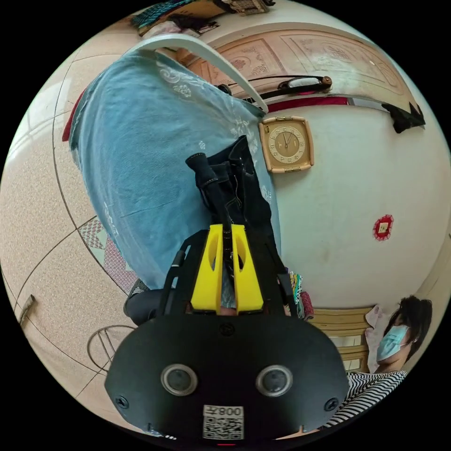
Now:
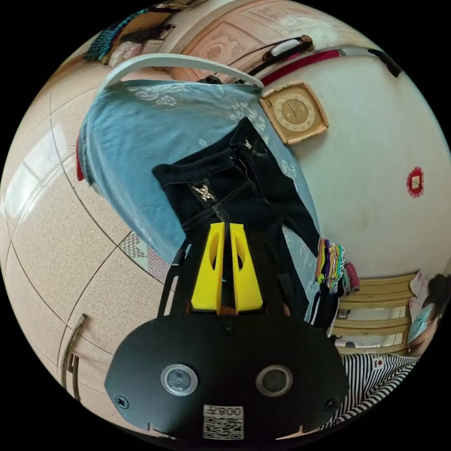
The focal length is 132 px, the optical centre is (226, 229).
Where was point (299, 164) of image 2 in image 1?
[276, 193]
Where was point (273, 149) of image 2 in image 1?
[258, 173]
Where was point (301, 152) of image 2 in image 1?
[280, 183]
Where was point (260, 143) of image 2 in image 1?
[250, 163]
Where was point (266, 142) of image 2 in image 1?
[254, 164]
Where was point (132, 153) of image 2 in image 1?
[132, 127]
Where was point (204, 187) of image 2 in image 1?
moved
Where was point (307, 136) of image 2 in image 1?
[291, 169]
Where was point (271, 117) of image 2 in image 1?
[264, 142]
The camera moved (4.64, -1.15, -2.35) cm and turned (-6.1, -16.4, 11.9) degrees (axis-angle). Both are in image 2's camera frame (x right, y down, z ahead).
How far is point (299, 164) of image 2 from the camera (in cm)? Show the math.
Same point in image 1: (276, 193)
Lens distortion: too large to triangulate
Depth ≈ 113.8 cm
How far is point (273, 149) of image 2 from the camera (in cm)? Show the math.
Same point in image 1: (258, 173)
Lens distortion: too large to triangulate
Depth ≈ 75.8 cm
